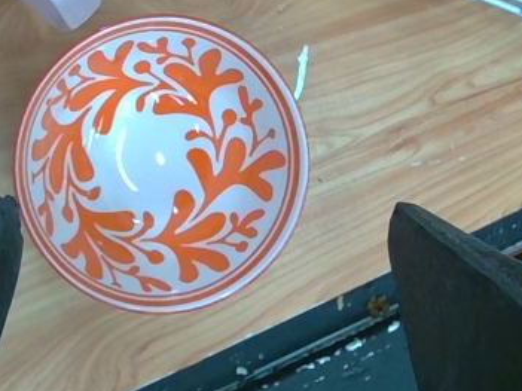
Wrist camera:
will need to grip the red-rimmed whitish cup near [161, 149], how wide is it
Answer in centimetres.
11.3 cm
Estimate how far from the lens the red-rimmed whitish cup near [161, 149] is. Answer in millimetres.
Its depth is about 290 mm.
